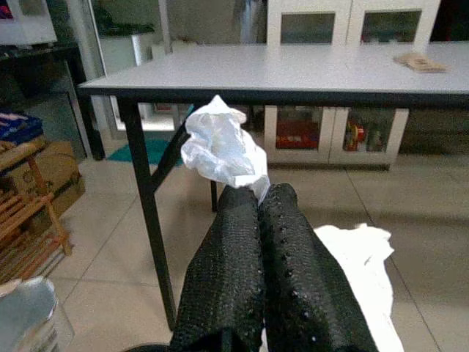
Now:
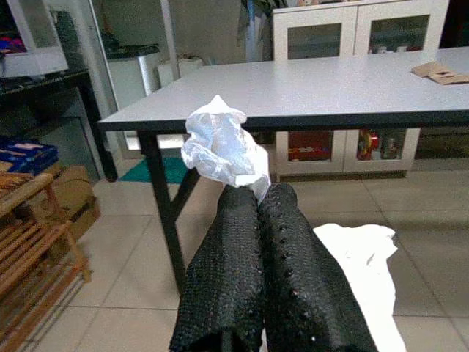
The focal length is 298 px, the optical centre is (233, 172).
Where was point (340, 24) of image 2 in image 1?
[334, 13]
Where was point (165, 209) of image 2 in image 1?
[146, 181]
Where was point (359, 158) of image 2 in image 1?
[345, 150]
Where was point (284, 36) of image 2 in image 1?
[278, 21]
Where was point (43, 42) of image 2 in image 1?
[31, 10]
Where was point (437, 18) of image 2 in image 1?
[429, 14]
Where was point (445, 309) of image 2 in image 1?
[413, 295]
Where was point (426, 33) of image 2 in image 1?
[417, 27]
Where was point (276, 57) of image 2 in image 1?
[269, 41]
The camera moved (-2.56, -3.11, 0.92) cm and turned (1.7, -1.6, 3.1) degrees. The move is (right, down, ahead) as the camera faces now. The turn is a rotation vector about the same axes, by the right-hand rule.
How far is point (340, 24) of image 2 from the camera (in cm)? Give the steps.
Match in image 1: (334, 13)
Lens distortion: small
Corrected for the turn = (334, 13) rotated by (-1.7, 1.6, -3.1) degrees = (333, 17)
Parallax in x = 333 − 340 = -7 px, too small to triangulate
Estimated depth ≈ 128.4 cm
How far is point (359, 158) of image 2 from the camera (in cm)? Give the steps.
Match in image 1: (345, 150)
Lens distortion: small
Corrected for the turn = (345, 150) rotated by (-1.7, 1.6, -3.1) degrees = (353, 152)
Parallax in x = 353 − 359 = -6 px, too small to triangulate
Estimated depth ≈ 152.9 cm
